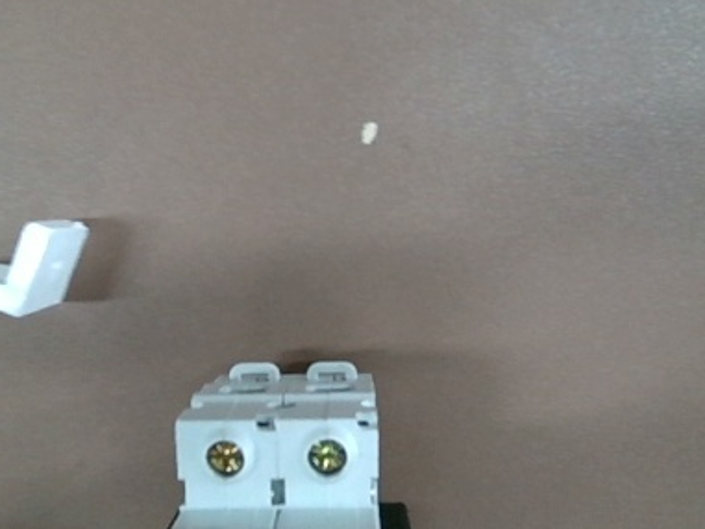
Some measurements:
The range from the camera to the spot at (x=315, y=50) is 17 cm.
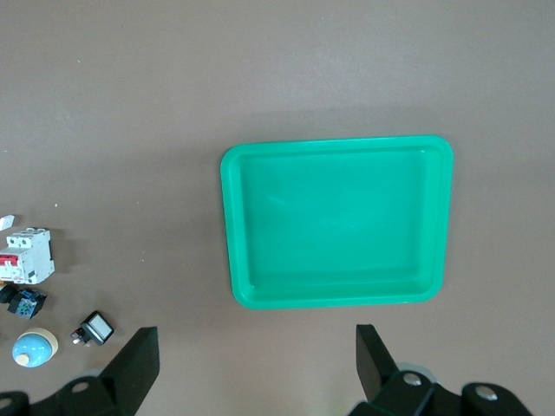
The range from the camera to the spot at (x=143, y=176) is 51 cm.
